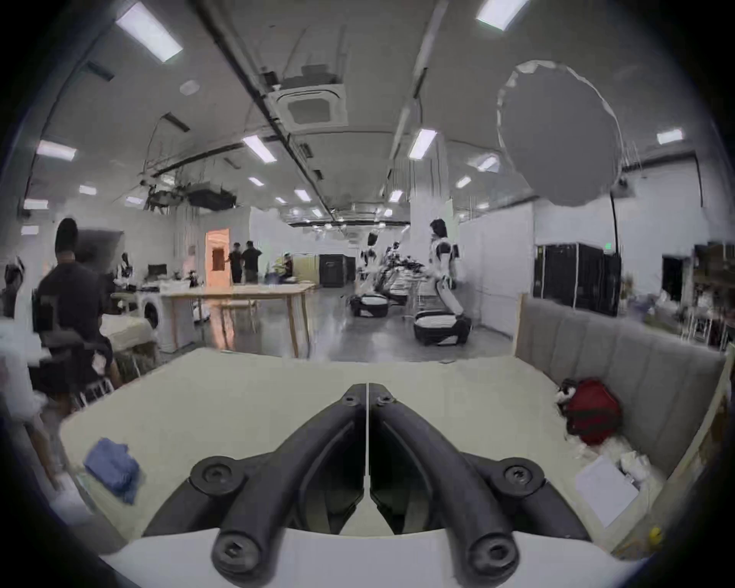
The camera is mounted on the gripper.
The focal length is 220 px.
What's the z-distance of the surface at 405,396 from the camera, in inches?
31.0 in from the camera.
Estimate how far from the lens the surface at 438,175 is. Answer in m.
Looks like 5.412 m.
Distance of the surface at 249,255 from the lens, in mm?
That's 4940 mm.
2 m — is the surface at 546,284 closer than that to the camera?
no
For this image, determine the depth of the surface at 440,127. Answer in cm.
Roughly 472.5 cm.
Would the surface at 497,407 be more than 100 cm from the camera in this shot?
no
